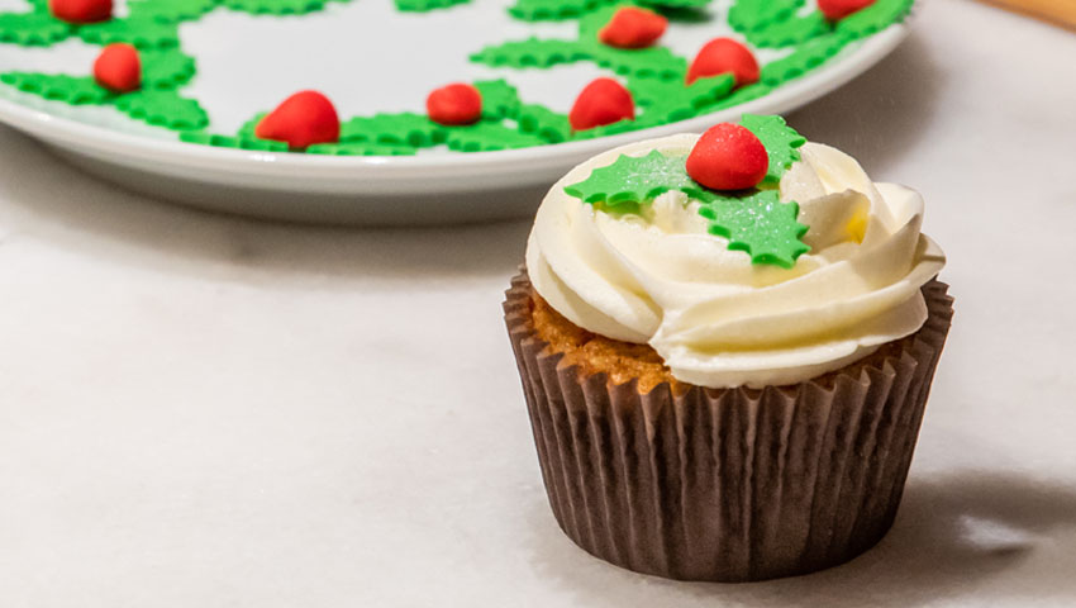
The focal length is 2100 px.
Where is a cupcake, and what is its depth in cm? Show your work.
Position in the image: (728, 351)
Endpoints: (709, 579), (747, 115)
Size in pixels = √((747 − 709)² + (579 − 115)²) = 466 px
Physical size ≈ 7.3 cm
Depth = focal length × physical size / size in pixels = 2100 × 7.3 / 466 = 32.9 cm
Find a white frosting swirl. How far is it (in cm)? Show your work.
Position in the image: (724, 283)
Endpoints: (531, 271), (933, 275)
Size in pixels = √((933 − 531)² + (275 − 271)²) = 402 px
Physical size ≈ 6.2 cm
Depth = focal length × physical size / size in pixels = 2100 × 6.2 / 402 = 32.4 cm
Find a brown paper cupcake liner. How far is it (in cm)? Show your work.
Position in the image: (728, 457)
Endpoints: (542, 461), (910, 454)
Size in pixels = √((910 − 542)² + (461 − 454)²) = 368 px
Physical size ≈ 5.8 cm
Depth = focal length × physical size / size in pixels = 2100 × 5.8 / 368 = 33.1 cm
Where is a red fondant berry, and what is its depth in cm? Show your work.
Position in the image: (728, 158)
Endpoints: (688, 158), (769, 158)
Size in pixels = 769 − 688 = 81 px
Physical size ≈ 1.3 cm
Depth = focal length × physical size / size in pixels = 2100 × 1.3 / 81 = 33.7 cm
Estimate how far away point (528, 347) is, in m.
0.337
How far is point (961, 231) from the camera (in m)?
0.438
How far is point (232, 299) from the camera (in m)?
0.424
